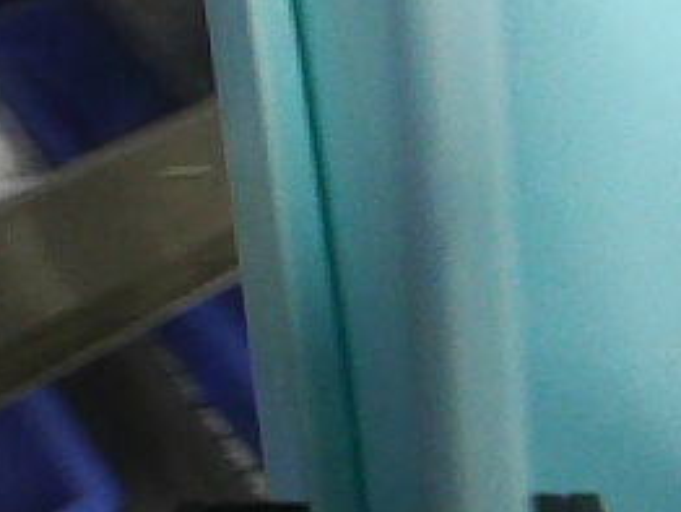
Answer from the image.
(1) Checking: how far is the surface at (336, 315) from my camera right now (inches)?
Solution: 3.5
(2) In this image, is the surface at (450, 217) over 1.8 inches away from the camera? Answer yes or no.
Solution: Yes
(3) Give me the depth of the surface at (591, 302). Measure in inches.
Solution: 6.4
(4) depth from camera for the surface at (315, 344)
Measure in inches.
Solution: 3.5
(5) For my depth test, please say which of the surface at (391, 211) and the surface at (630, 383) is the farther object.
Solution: surface at (630, 383)
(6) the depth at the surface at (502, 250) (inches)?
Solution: 3.1
